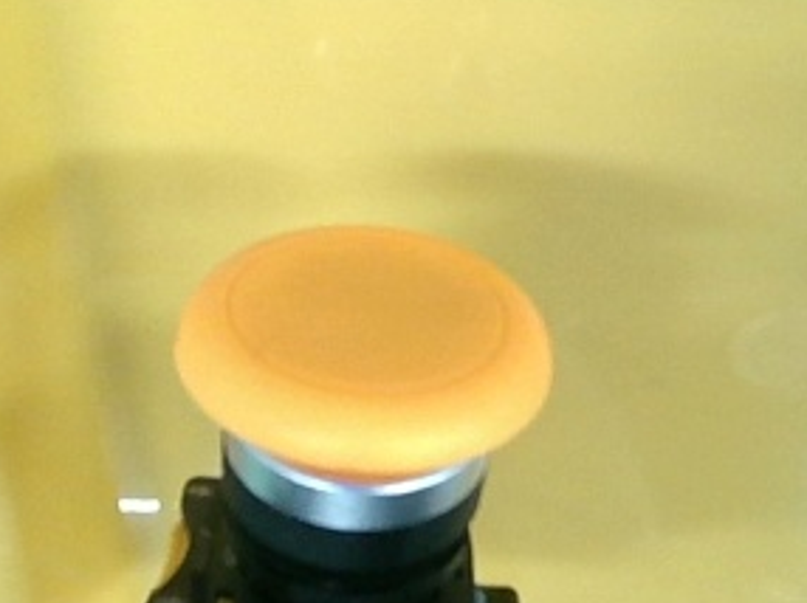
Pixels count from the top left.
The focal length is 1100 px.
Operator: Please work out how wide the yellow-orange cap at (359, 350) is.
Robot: Approximately 1.6 in.
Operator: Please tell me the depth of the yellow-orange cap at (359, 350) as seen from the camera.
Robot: Approximately 4.6 in.
